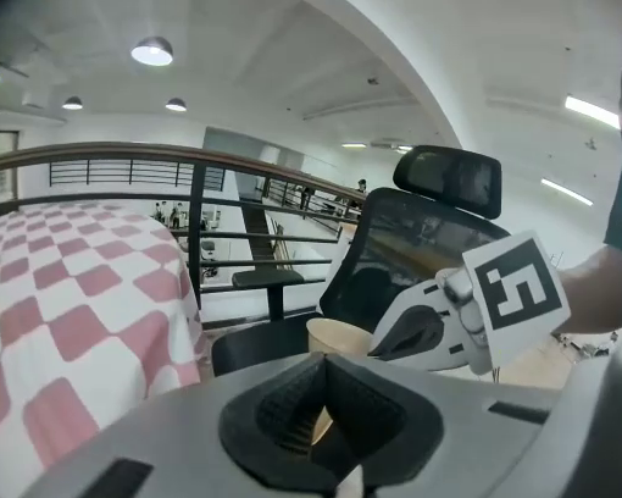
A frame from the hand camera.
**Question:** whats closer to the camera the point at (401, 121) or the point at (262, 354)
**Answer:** the point at (262, 354)

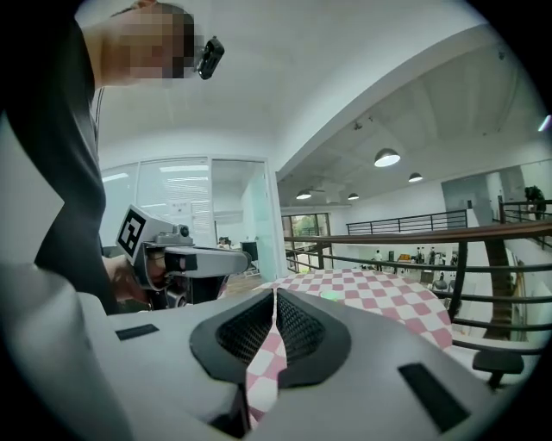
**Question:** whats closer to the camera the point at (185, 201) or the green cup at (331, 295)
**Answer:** the green cup at (331, 295)

